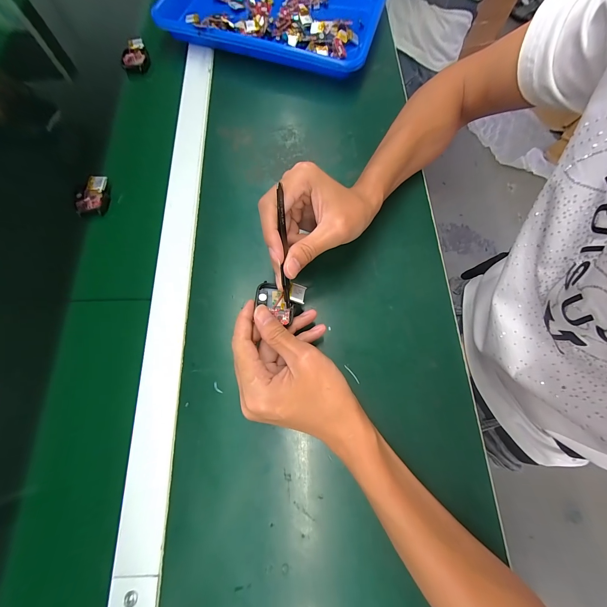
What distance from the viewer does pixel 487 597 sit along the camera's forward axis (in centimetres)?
17.6

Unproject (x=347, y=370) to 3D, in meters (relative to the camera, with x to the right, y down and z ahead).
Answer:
(0.046, 0.070, 0.277)

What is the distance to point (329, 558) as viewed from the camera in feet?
0.752

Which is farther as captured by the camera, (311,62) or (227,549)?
(311,62)

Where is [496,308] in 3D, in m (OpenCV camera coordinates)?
(0.242, 0.006, 0.330)

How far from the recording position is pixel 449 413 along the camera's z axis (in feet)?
0.892

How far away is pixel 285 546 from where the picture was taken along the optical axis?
0.230m

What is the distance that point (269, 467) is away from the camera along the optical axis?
0.248m

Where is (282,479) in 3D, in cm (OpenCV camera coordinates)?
(-1.9, 16.4, 24.5)

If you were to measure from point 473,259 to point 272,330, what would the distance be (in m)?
1.143

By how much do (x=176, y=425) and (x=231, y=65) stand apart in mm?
528

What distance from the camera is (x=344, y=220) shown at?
0.231 meters

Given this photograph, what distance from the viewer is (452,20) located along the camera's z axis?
0.625 meters

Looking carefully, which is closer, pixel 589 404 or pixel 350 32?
pixel 589 404

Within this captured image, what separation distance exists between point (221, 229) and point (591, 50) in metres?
0.365

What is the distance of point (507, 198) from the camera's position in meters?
1.188

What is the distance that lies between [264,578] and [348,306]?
0.255 metres

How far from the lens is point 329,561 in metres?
0.229

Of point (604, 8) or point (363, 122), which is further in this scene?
point (363, 122)

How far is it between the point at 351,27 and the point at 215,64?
8.85 inches

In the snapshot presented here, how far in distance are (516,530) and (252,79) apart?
1380mm
